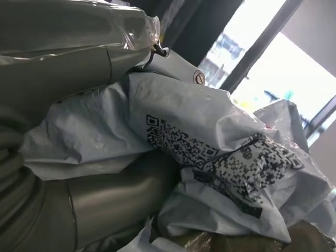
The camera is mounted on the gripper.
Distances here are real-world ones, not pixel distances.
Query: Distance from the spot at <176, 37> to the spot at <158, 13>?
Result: Approx. 3.6 cm.
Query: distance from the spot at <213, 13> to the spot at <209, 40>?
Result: Approx. 3.2 cm.
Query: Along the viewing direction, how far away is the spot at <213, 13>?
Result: Approx. 28.0 cm.
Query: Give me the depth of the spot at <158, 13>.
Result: Approx. 28.9 cm.
